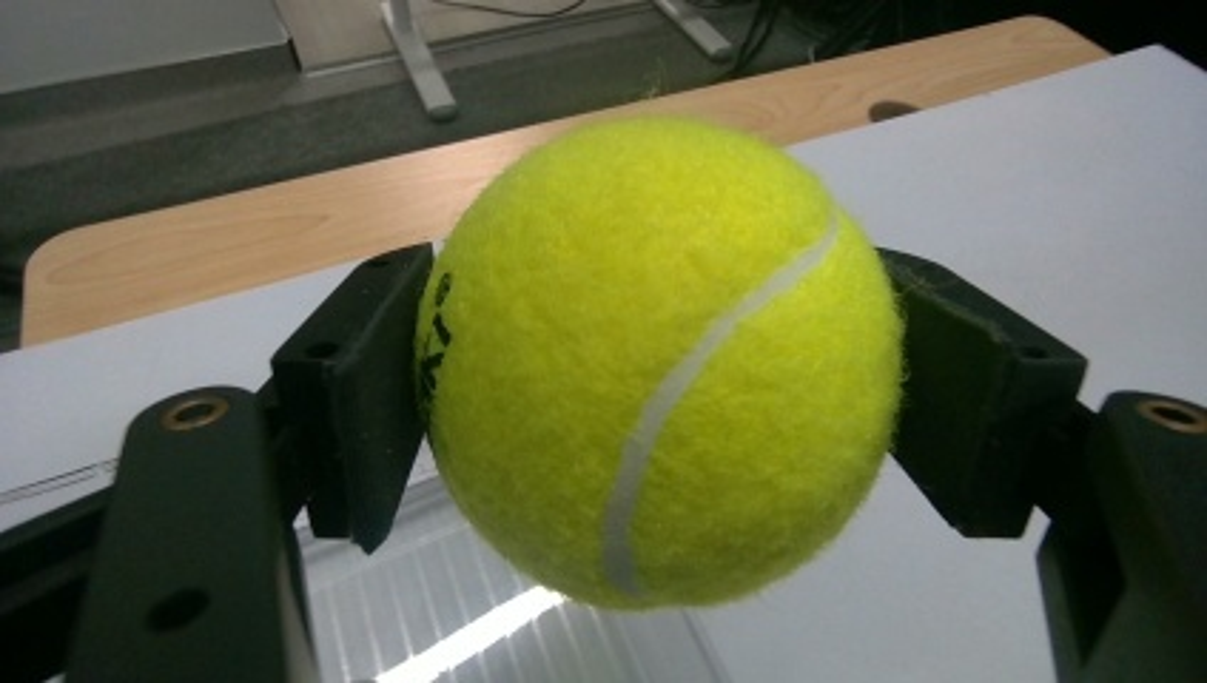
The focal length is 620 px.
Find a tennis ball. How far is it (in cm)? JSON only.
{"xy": [659, 334], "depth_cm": 5.5}
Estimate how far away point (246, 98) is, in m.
1.475
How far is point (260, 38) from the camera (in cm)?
151.7
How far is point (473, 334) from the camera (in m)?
0.061
